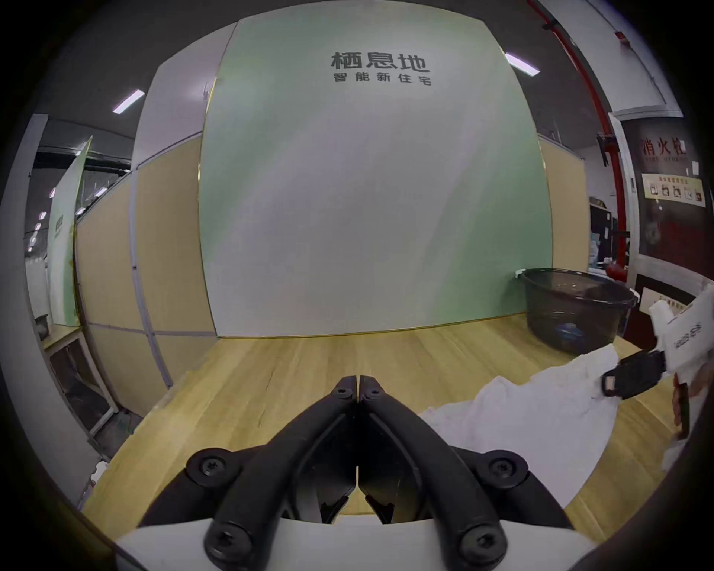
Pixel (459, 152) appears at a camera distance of 472 millimetres.
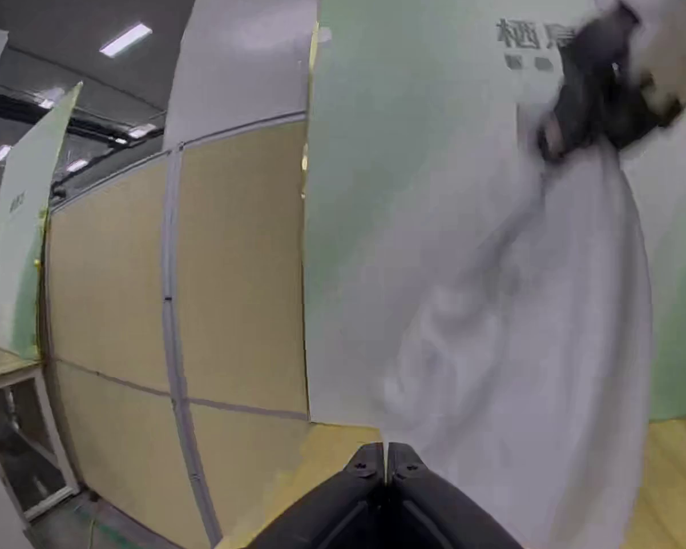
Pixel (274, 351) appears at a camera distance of 665 millimetres.
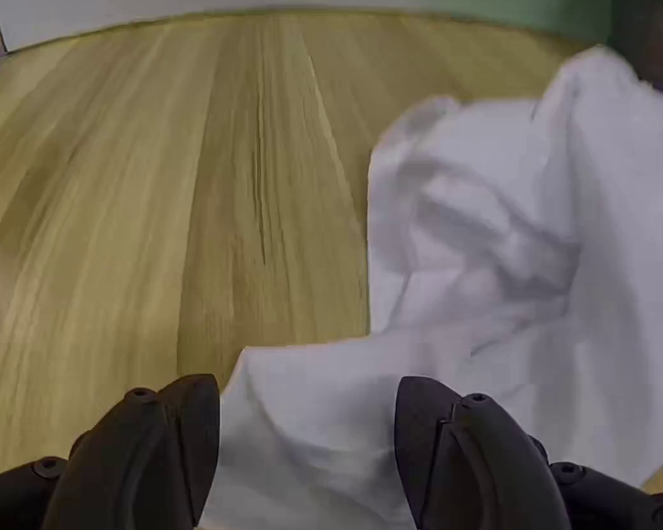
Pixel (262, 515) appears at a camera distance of 102 millimetres.
